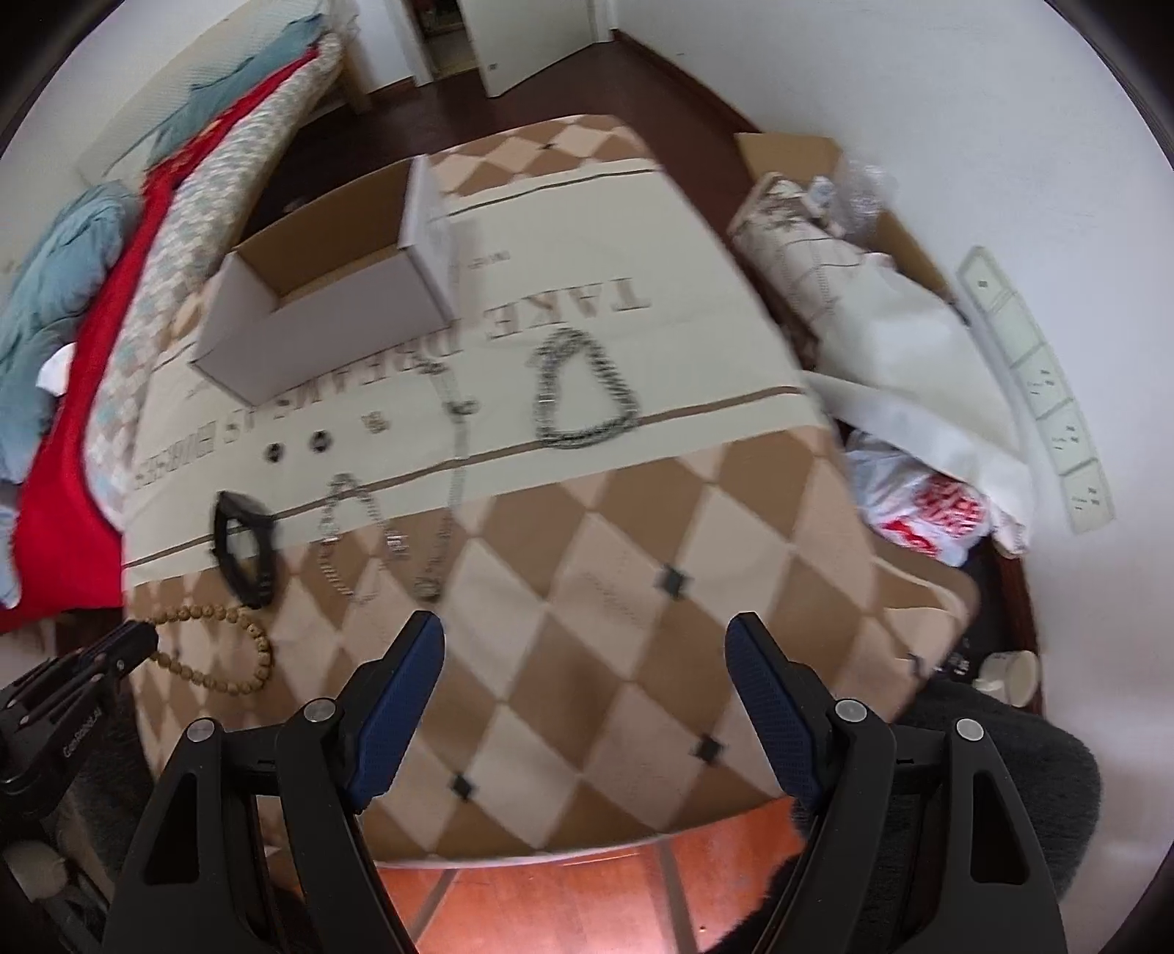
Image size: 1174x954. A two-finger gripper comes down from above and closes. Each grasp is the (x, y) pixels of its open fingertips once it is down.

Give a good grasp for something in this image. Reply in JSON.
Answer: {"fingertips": [[224, 591], [277, 503]]}

